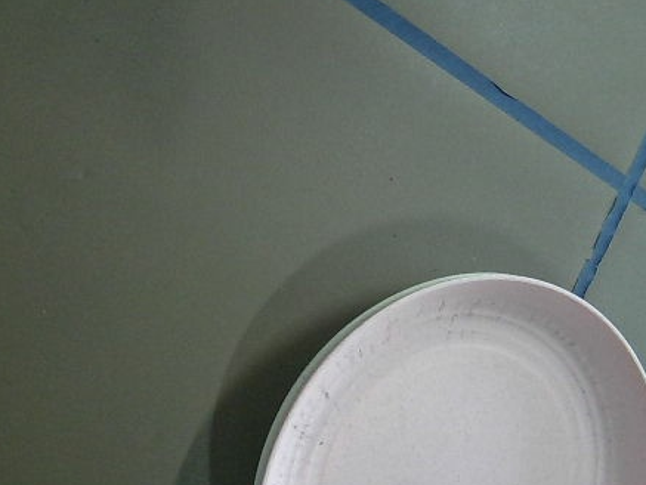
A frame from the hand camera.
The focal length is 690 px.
As seen in the photo, which lies farther from the camera: the spot at pixel (362, 18) or the spot at pixel (39, 330)? The spot at pixel (362, 18)
Need depth of the spot at pixel (45, 472) from the camera. ~12 inches
The spot at pixel (522, 447) is how far from the camera? ~15 inches
What distance is the spot at pixel (96, 213) from the camera at? ~12 inches
how far away is the spot at pixel (379, 370) from the camera in this shot ~13 inches
Depth reading at the spot at pixel (389, 380)? ~13 inches
how far between the spot at pixel (45, 472) and the spot at pixel (96, 213) ~5 inches
Kindly provide the distance between the spot at pixel (362, 18) and the spot at pixel (379, 370). ~7 inches
